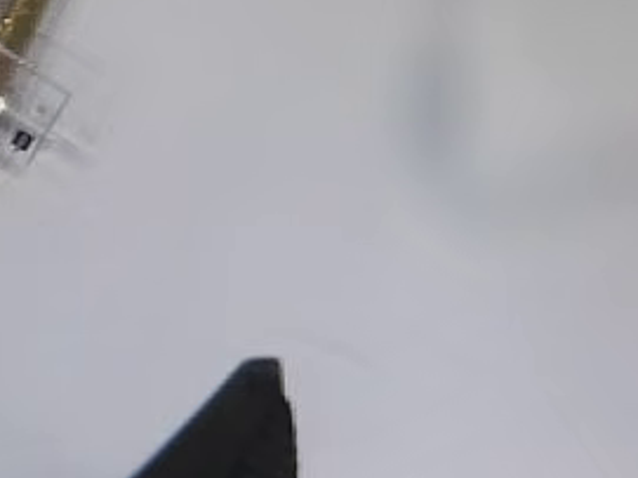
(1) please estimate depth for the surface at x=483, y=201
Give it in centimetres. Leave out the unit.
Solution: 33.2
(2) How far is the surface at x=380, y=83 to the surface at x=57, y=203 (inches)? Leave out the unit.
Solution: 4.1
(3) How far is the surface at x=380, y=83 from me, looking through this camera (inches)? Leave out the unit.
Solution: 13.2
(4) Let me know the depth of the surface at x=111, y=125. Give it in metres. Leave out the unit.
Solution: 0.354
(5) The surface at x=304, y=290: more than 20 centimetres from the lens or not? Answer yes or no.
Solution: Yes
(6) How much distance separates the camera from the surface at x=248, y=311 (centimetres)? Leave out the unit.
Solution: 35.2
